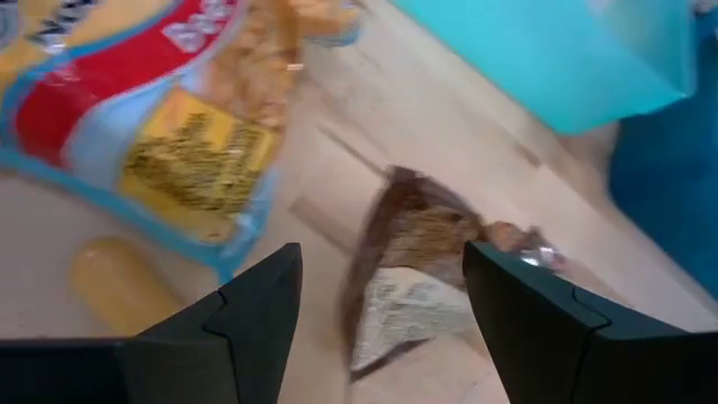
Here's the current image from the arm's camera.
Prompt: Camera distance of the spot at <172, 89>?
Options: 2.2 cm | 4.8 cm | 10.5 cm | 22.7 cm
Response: 10.5 cm

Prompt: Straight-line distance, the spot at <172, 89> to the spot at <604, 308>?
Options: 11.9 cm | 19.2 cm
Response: 11.9 cm

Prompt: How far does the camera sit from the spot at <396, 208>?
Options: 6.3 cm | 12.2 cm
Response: 12.2 cm

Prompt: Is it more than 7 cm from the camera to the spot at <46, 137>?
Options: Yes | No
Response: Yes

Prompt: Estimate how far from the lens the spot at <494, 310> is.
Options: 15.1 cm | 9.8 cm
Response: 9.8 cm

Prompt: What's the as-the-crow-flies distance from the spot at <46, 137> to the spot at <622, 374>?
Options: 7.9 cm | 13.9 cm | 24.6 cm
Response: 13.9 cm

